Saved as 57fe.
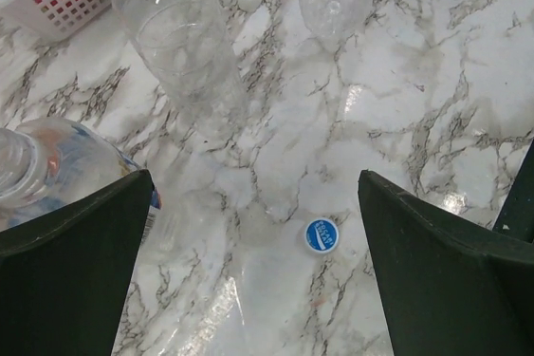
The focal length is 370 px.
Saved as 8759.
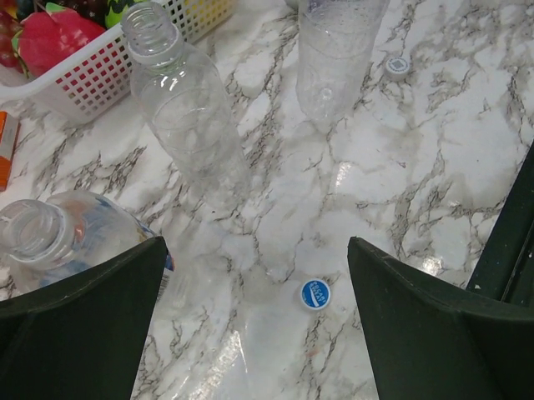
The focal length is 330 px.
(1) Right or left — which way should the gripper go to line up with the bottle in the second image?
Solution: left
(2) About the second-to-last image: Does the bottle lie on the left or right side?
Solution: left
